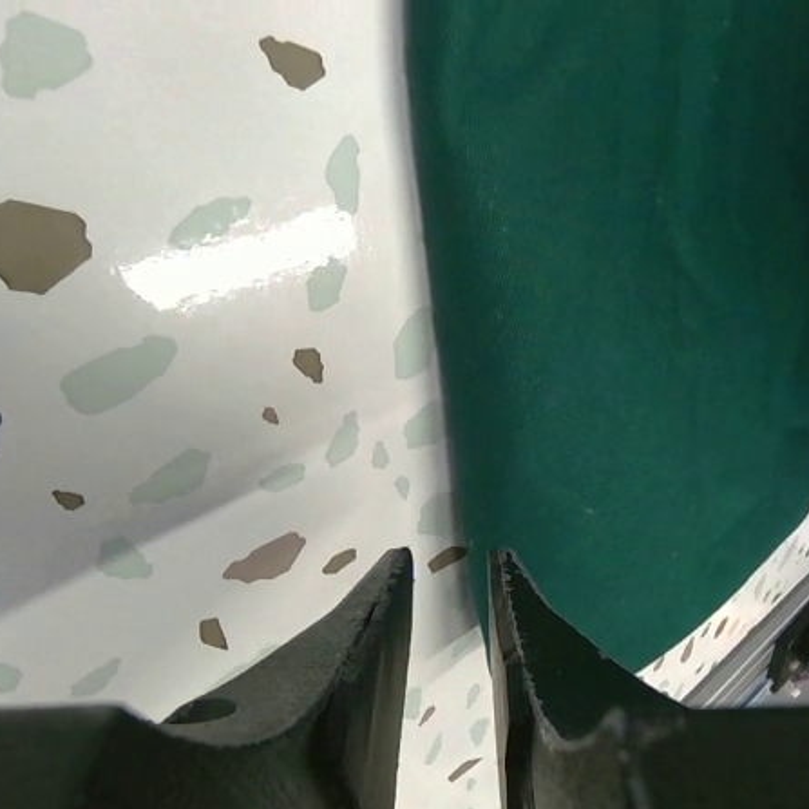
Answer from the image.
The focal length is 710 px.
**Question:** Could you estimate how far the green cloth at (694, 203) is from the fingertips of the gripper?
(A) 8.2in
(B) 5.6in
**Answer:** (B)

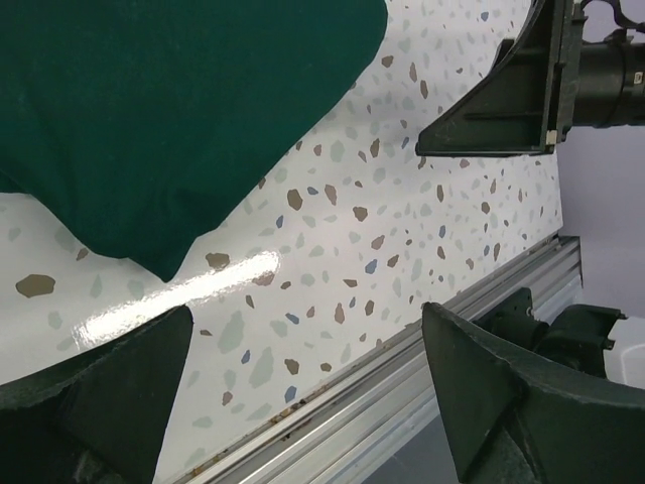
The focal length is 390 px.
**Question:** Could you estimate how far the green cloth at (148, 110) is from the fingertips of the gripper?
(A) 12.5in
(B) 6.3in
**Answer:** (B)

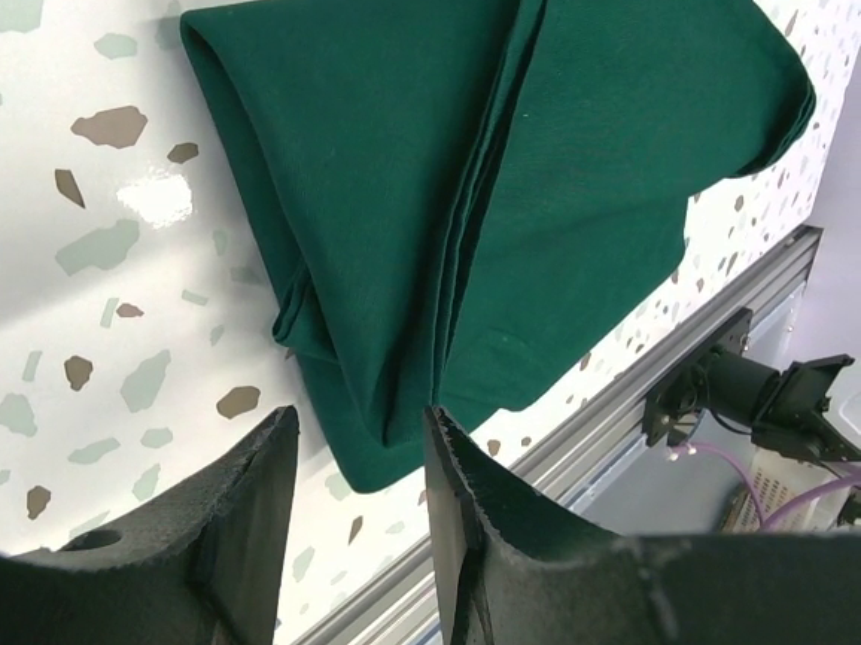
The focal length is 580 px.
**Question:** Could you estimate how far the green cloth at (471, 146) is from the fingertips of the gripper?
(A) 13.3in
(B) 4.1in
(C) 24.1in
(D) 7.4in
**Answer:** (B)

